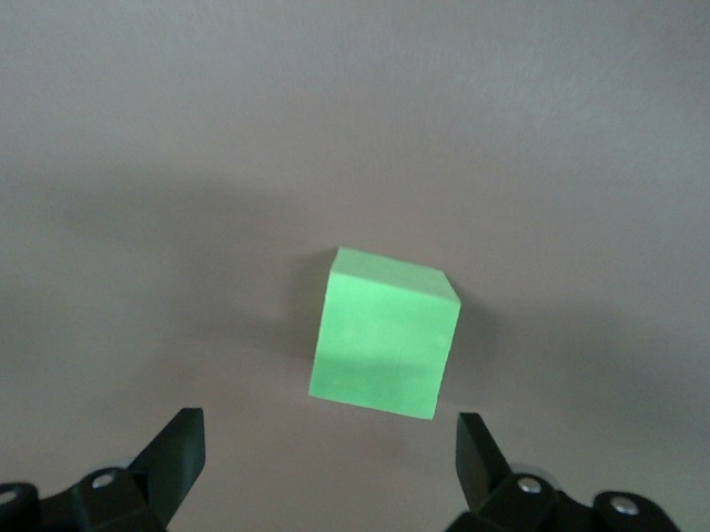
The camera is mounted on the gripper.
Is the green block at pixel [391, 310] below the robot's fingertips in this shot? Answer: no
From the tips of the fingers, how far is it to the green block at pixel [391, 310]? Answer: 5.4 cm
